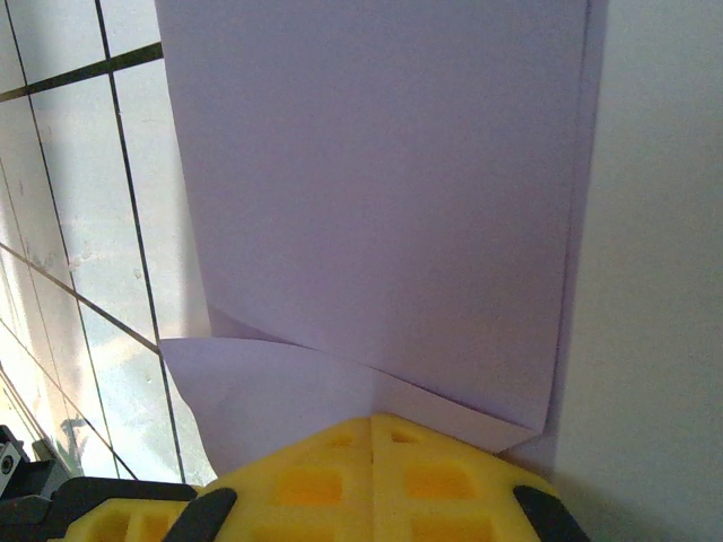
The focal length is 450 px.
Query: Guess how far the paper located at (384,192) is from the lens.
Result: around 77 millimetres
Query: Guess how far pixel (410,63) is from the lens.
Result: around 67 millimetres
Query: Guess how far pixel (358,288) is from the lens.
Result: around 87 millimetres
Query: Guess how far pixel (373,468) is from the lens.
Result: around 69 millimetres
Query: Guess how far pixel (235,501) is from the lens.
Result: around 61 millimetres
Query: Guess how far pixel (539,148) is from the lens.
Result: around 58 millimetres
